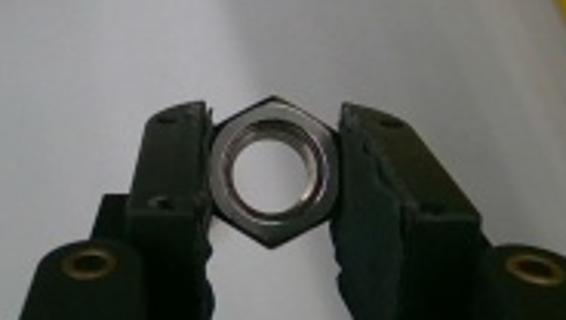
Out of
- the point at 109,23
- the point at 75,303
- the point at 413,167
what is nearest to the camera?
the point at 75,303

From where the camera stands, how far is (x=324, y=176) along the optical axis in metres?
0.10

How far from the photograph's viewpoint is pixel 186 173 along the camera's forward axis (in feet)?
0.27

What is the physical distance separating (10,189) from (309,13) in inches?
5.67

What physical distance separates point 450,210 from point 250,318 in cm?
18.8

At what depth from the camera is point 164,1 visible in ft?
0.94

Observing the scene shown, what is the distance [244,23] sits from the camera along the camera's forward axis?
0.28 meters

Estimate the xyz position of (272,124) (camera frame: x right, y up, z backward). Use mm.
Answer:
(-2, 5, -98)

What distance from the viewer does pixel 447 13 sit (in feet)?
0.93

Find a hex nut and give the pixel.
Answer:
(272,170)

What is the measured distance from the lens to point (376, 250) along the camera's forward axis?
0.08m

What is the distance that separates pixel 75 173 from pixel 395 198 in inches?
8.31

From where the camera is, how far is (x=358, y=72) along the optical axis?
276mm

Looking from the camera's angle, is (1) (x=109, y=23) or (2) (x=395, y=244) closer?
(2) (x=395, y=244)

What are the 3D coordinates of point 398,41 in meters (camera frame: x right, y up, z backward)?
(0.047, 0.049, -0.280)

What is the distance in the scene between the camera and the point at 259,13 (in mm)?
283

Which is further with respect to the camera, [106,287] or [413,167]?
[413,167]

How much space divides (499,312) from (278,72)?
0.22 meters
